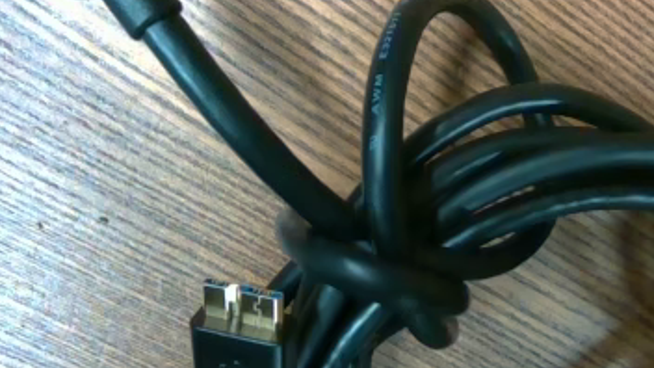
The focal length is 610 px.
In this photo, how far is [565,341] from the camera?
0.449ft

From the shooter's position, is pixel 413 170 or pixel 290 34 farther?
pixel 290 34

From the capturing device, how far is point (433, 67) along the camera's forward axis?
126mm

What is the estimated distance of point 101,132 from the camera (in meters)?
0.13

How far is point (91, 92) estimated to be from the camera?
0.431 feet

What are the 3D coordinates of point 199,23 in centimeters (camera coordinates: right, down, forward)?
(-2.5, -3.2, 12.8)

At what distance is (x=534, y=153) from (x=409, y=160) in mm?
21

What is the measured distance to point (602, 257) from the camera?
132 millimetres

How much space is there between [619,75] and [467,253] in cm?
5.8

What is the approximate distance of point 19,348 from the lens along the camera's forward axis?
0.470 ft

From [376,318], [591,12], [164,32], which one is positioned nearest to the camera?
[164,32]

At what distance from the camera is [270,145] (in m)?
0.08

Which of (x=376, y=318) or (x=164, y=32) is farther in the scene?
(x=376, y=318)

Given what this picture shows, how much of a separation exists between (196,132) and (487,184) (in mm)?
64

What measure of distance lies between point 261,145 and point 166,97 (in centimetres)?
5.5

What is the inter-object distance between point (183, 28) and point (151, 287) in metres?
0.08

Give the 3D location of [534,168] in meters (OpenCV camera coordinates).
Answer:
(0.035, -0.003, 0.098)

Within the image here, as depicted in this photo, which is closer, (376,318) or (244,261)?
(376,318)

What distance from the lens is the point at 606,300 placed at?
13.4cm

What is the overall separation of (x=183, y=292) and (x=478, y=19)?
0.09 m

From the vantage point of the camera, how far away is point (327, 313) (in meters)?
0.10

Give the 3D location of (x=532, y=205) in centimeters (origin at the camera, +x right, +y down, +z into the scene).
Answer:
(3.5, 0.4, 9.9)

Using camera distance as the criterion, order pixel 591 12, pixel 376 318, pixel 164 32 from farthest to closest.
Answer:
pixel 591 12 → pixel 376 318 → pixel 164 32
